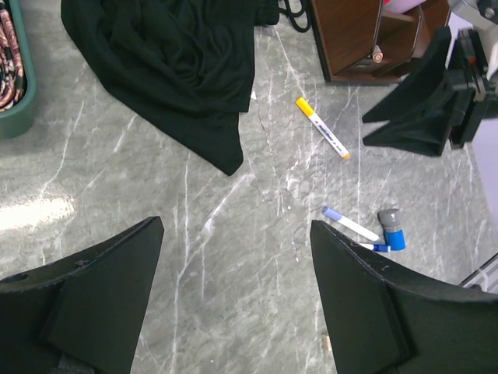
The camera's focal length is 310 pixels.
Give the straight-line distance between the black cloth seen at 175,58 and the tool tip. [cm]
24.5 cm.
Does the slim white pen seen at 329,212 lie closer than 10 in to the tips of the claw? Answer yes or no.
No.
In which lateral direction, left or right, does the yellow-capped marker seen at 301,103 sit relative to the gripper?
Right.
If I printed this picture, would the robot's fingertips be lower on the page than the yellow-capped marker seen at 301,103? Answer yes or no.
Yes.
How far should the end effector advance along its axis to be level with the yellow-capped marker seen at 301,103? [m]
0.302 m.
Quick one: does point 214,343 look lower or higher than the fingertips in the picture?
Lower.
